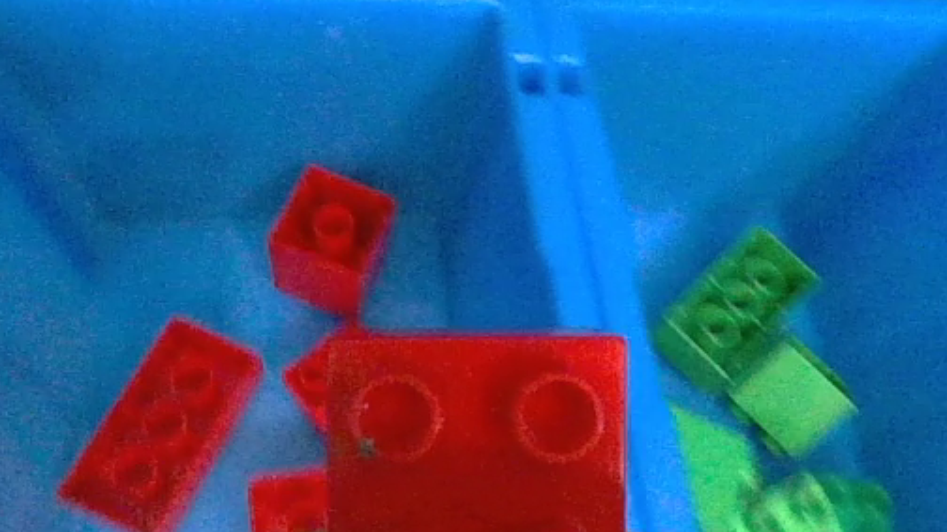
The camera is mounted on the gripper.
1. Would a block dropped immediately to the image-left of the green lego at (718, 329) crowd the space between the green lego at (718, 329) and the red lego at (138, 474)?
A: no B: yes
B
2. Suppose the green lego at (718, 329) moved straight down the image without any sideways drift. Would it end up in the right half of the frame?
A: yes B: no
A
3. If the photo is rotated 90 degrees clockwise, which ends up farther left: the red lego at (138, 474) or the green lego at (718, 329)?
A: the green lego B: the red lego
B
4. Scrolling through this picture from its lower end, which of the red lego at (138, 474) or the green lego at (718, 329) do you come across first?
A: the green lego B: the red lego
B
